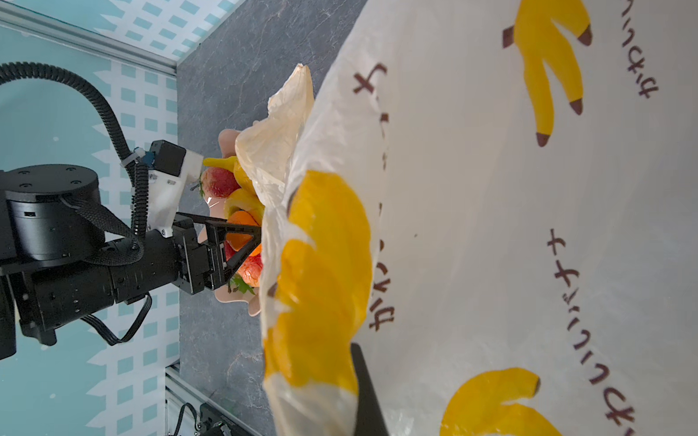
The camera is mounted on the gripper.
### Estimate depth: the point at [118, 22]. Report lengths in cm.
About 61.6 centimeters.

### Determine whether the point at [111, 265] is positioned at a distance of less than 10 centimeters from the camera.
No.

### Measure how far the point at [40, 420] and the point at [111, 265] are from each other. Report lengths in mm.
About 602 millimeters.

